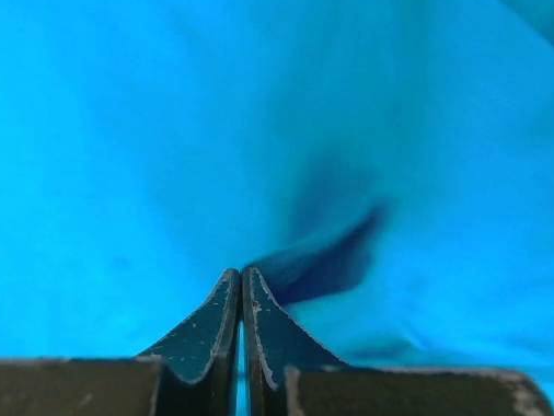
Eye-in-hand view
pixel x=83, y=169 distance from viewpoint (centimeters) ... 21
shallower of pixel x=4, y=250 and pixel x=551, y=307 ... pixel x=551, y=307
pixel x=479, y=37–pixel x=83, y=169 distance (centimeters) ... 18
distance between pixel x=91, y=198 and pixel x=551, y=307 (centimeters) ... 21
